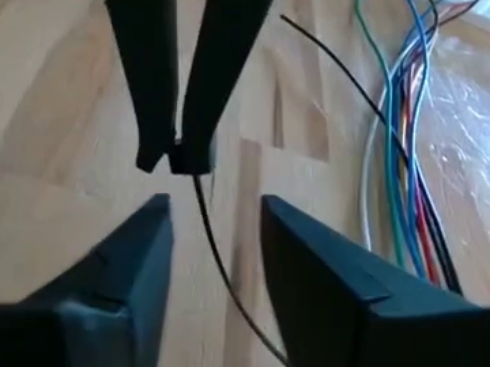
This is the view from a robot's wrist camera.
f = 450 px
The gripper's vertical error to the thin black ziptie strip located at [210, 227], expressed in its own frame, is 1.2 in down.
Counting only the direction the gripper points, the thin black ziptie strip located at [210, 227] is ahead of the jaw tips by 1.7 in.
